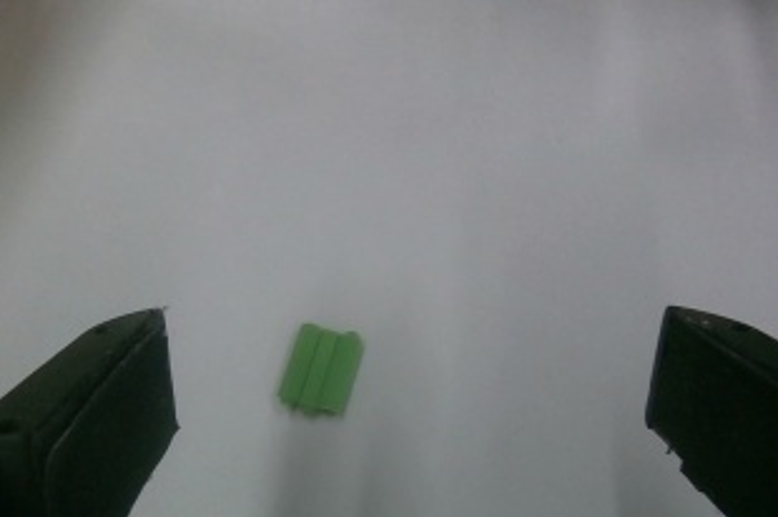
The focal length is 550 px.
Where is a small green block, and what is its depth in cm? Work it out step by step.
Position in the image: (325, 352)
Edge pixels: (310, 410), (331, 332)
Apparent size = √((331 - 310)² + (410 - 332)²) = 81 px
Actual size ≈ 2.3 cm
Distance from the camera = focal length · actual size / apparent size = 550 · 2.3 / 81 = 15.6 cm
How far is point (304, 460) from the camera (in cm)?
15.1
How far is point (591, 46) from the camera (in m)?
0.226
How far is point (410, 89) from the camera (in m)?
0.215
